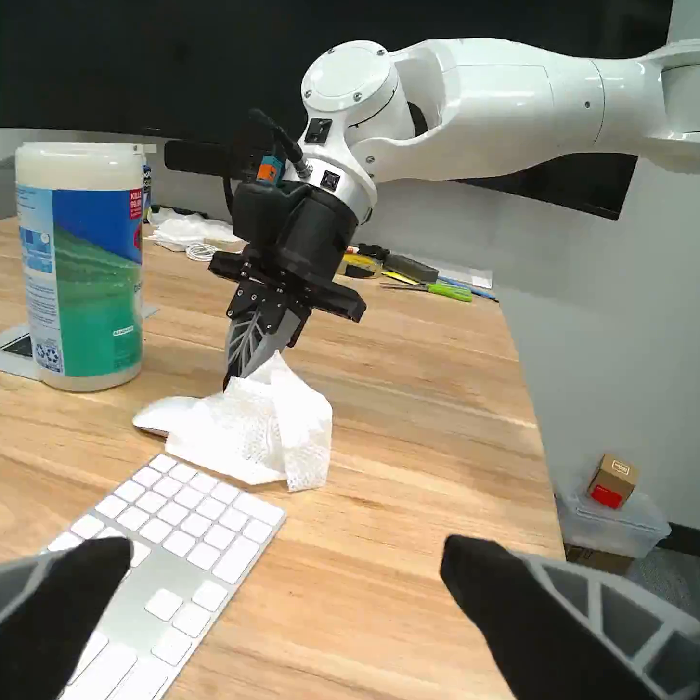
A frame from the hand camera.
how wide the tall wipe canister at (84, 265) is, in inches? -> 4.0 in.
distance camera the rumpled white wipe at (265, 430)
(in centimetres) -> 36.2 cm.
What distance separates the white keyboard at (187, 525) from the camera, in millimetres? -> 310 mm.
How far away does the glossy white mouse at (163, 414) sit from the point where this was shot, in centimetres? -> 40.2 cm.
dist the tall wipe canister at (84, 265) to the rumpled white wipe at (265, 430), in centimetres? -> 20.5 cm.
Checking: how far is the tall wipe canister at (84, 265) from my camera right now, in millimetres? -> 377 mm.
